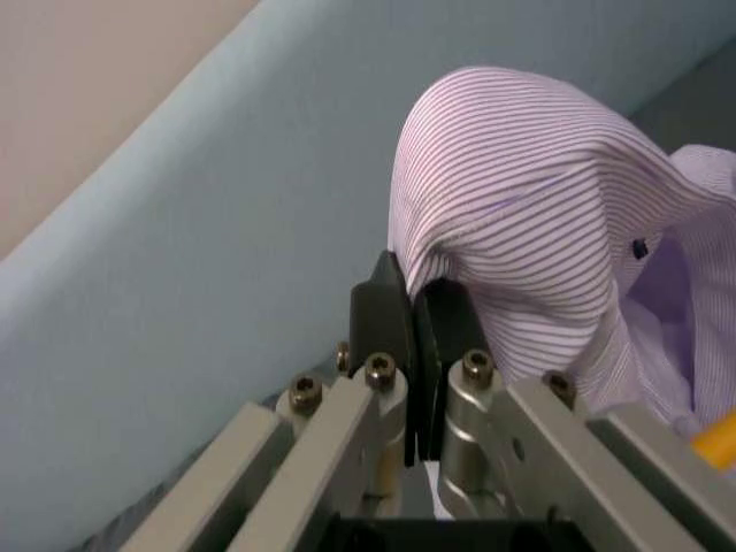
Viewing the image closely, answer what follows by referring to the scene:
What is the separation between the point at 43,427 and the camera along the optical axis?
0.626 m

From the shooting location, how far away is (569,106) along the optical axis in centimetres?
11.9

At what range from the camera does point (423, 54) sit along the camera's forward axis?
1.558ft

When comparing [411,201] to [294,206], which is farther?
[294,206]

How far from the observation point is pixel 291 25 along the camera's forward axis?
0.443m

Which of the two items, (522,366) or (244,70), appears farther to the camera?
(244,70)

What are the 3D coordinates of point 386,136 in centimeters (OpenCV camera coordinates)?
(3.1, -14.6, 51.4)

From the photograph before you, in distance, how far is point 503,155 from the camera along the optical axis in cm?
10.9

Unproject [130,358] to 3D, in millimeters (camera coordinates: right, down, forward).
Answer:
(-377, 97, 598)

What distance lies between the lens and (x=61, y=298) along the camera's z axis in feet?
1.734

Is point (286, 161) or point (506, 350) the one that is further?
point (286, 161)

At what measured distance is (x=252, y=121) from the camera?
1.551 ft

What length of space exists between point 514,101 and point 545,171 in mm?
24

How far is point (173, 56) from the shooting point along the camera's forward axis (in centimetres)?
52.6

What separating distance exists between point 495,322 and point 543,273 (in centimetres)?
2.3

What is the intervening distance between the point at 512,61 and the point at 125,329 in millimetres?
636

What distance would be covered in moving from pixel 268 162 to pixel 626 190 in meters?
0.448
